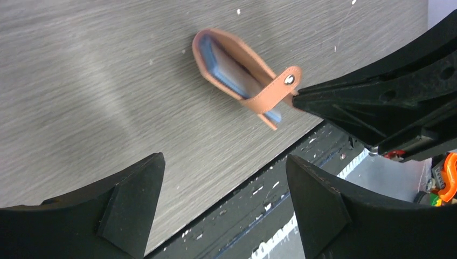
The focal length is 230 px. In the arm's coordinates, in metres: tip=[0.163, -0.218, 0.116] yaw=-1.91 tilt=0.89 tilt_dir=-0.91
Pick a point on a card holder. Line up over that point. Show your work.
Card holder: pixel (276, 91)
Spot straight below the gripper: (167, 135)
Gap right in the picture ≈ 0.067 m
Gap up in the picture ≈ 0.043 m
Picture right, in the arm's axes = (cos(yaw), sin(yaw)) = (cos(-1.91), sin(-1.91)) = (-0.333, -0.943)
Picture up, in the arm's axes = (-sin(yaw), cos(yaw)) = (0.943, -0.333)
Move = gap right · picture right + gap up · picture up = 0.067 · (-0.333, -0.943) + 0.043 · (0.943, -0.333) = (0.018, -0.077) m
Target = tip + move = (0.163, -0.218) + (0.018, -0.077) = (0.181, -0.295) m
Distance to move = √(0.018² + (-0.077)²) = 0.079 m
Lined up to begin with (within 0.02 m)? 0.079 ≥ 0.02, so no
